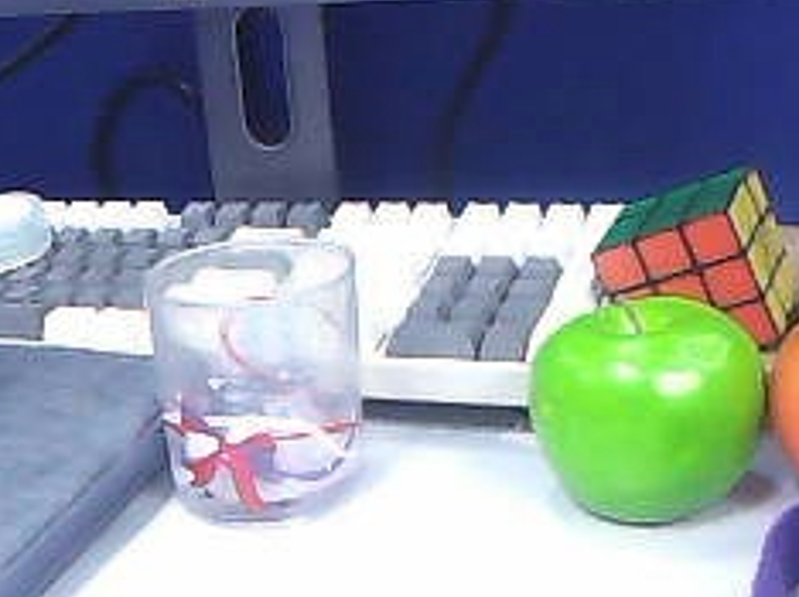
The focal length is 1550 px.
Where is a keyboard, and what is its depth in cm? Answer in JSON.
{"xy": [466, 284], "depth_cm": 66.4}
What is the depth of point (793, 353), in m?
0.525
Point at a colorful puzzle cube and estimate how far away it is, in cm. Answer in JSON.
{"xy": [701, 240], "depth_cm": 60.4}
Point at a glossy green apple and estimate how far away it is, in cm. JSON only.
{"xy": [650, 387], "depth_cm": 52.1}
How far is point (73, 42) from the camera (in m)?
0.814
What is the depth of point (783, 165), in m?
0.720
